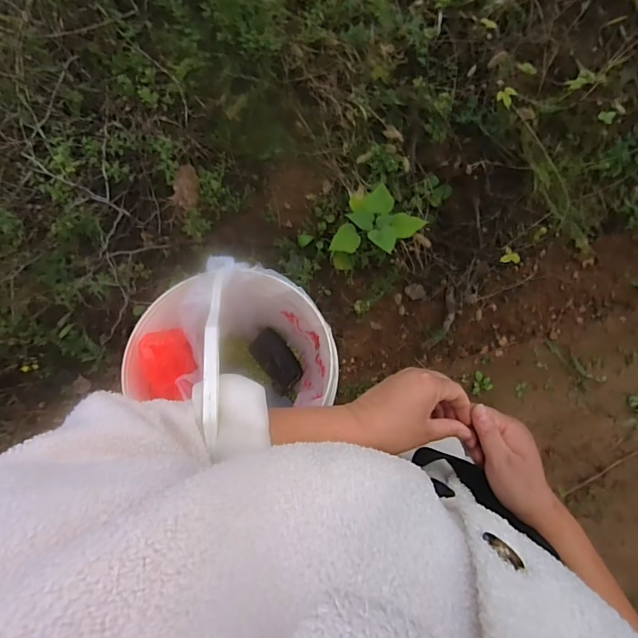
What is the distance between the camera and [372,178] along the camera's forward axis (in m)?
1.017

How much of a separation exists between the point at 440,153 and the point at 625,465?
104.2cm

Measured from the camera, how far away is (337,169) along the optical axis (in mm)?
1063

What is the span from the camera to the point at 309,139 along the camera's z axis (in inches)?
42.63

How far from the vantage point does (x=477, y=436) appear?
0.415m

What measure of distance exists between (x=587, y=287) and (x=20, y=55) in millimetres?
1619

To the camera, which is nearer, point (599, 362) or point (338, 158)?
point (338, 158)

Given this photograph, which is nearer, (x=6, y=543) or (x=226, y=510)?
(x=6, y=543)

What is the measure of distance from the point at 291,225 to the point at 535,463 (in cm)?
89.3

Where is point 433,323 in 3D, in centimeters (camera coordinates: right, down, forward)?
(34.3, 1.3, 131.5)

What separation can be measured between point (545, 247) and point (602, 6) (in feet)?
1.883

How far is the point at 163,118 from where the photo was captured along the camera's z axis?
3.471ft

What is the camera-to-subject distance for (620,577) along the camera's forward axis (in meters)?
1.277

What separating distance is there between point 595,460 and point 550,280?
0.547 m

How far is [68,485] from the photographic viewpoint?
0.204m

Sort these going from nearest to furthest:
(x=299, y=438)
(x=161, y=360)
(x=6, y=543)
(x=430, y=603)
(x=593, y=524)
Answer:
(x=6, y=543)
(x=430, y=603)
(x=299, y=438)
(x=161, y=360)
(x=593, y=524)

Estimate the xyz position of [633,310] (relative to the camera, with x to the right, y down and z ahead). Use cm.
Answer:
(93.0, -2.6, 129.9)

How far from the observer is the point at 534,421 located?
1343 mm

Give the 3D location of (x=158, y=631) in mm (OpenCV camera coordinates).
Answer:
(-57, 111, 157)

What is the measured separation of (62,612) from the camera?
0.481ft

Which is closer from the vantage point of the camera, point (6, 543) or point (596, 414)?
point (6, 543)

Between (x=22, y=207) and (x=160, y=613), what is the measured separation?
114.0 cm

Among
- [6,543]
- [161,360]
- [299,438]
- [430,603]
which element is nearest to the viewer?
[6,543]
